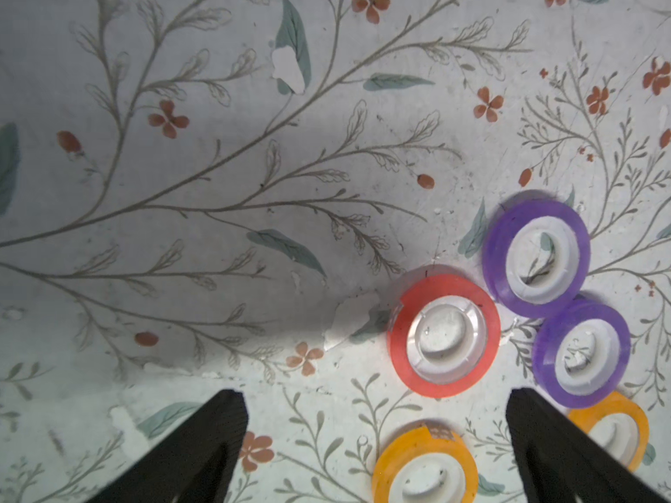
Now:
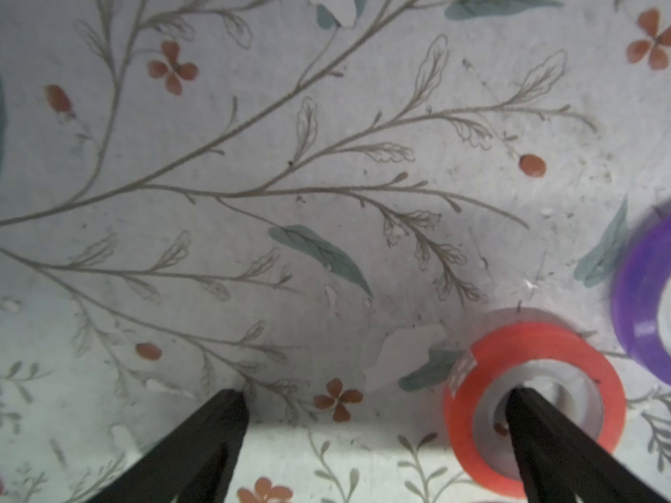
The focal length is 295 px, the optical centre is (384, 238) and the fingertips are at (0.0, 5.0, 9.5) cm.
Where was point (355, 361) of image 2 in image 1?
[316, 327]
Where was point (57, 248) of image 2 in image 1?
[64, 260]
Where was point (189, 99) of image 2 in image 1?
[181, 141]
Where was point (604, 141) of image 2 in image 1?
[466, 164]
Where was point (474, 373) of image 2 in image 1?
[403, 312]
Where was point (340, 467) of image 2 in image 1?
[309, 412]
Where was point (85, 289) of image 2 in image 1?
[89, 292]
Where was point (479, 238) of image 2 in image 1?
[396, 230]
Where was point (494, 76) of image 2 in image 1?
[397, 125]
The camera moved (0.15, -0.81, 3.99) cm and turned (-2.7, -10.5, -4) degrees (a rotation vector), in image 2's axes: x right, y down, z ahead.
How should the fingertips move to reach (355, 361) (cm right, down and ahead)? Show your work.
In image 1: (316, 327)
Lens distortion: small
With the camera's turn undone = (316, 327) rotated by (2.7, 10.5, 4) degrees = (366, 307)
Parallax in y = 307 - 361 = -54 px
Pixels from centre = 307 - 238 = 69 px
Depth = (focal length * move down - pixels from centre * move ahead) / parallax = (295 * (-0.81) - 69 * 3.99) / (-54) = (-238.95 - 275.31) / (-54) = -514.26 / (-54) = 9.5 cm
Right of the camera ≈ -0.9 cm
Down from the camera ≈ 3.7 cm
From the fingertips = (right, down, depth) - fingertips = (-0.9, 3.7, 9.5) - (0.0, 5.0, 9.5) = (-0.9, -1.3, 0.0) cm
Is that point where the fingertips would close? maybe
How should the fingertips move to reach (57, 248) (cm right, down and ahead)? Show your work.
In image 1: (64, 260)
Lens distortion: small
With the camera's turn undone = (64, 260) rotated by (2.7, 10.5, 4) degrees = (163, 227)
Parallax in x = 163 - 57 = 106 px
Pixels from centre = 163 - 384 = -221 px
Depth = (focal length * move right - pixels from centre * move ahead) / parallax = (295 * 0.15 - (-221) * 3.99) / 106 = (44.25 - (-881.79)) / 106 = 926.04 / 106 = 8.7 cm
Right of the camera = (x - centre x) * depth / focal length = (57 - 384) * 8.7 / 295 = -9.6 cm
Down from the camera = (y - centre y) * depth / focal length = (248 - 238) * 8.7 / 295 = 0.3 cm
From the fingertips = (right, down, depth) - fingertips = (-9.6, 0.3, 8.7) - (0.0, 5.0, 9.5) = (-9.6, -4.7, -0.8) cm
Is that point where the fingertips would close? no
